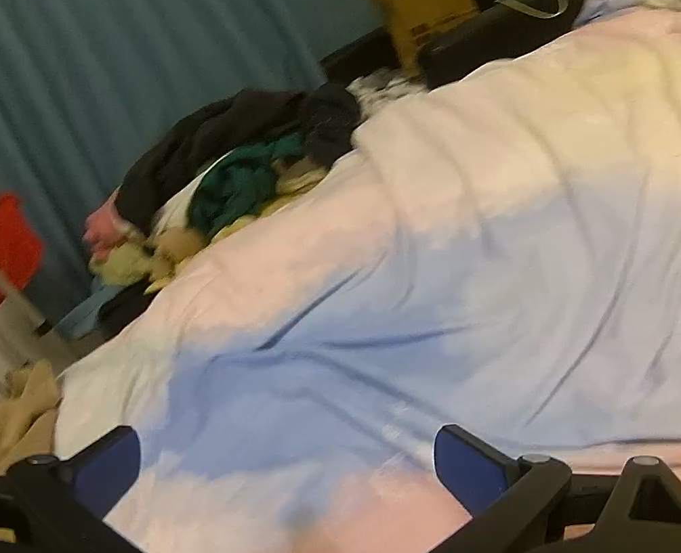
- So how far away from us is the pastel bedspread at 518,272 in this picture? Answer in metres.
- It's roughly 0.301m from the lens.
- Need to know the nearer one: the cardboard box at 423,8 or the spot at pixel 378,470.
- That would be the spot at pixel 378,470.
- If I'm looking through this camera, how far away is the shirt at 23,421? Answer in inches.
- The shirt at 23,421 sits about 14.9in away.
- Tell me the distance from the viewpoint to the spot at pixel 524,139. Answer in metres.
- 0.396m, roughly.
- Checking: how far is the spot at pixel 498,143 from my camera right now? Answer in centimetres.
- Depth: 40.7cm.
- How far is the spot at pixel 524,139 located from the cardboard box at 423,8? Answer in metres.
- Around 1.141m, point to point.
